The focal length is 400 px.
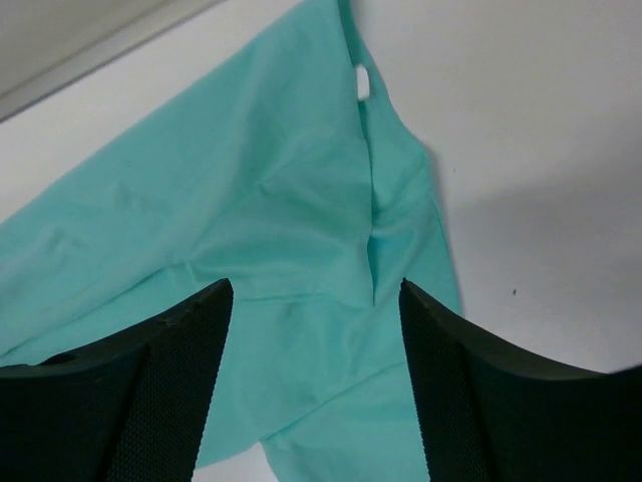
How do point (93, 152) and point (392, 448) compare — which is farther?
point (93, 152)

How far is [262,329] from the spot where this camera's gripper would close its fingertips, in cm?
19.4

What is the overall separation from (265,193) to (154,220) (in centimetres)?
11.3

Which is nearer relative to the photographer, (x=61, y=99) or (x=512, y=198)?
(x=512, y=198)

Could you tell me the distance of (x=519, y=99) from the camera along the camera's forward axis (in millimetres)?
279

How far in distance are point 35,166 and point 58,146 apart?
0.120ft

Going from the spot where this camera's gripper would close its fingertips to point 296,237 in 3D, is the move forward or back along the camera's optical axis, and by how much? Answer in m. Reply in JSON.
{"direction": "forward", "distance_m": 0.164}

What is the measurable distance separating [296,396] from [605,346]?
0.749ft

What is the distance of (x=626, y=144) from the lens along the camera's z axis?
261mm

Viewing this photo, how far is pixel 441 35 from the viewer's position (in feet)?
0.97

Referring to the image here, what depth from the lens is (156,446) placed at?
0.09m

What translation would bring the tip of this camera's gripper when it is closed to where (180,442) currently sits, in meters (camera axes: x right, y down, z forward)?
(-0.032, 0.032, -0.051)

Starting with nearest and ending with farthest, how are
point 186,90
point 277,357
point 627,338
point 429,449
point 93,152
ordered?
point 429,449 → point 627,338 → point 277,357 → point 186,90 → point 93,152

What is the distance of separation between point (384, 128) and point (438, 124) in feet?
0.13

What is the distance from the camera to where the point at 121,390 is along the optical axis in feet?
0.23

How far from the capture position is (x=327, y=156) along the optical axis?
12.22 inches

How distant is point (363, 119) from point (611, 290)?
0.21 metres

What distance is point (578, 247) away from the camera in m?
0.27

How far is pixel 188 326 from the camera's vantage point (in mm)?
104

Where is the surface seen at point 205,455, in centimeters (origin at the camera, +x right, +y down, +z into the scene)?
(-11.1, 19.2, 34.5)

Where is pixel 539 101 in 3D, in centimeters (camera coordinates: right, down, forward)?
(14.8, -9.6, 27.6)

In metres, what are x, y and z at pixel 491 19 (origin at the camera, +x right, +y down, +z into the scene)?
(0.118, -0.160, 0.285)

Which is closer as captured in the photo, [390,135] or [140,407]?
[140,407]

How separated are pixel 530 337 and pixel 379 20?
10.42 inches

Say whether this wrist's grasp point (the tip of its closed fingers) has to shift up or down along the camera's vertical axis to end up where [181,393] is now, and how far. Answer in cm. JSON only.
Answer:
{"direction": "down", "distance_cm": 2.0}

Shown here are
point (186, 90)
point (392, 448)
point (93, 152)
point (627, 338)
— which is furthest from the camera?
point (93, 152)

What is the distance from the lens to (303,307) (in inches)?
12.47
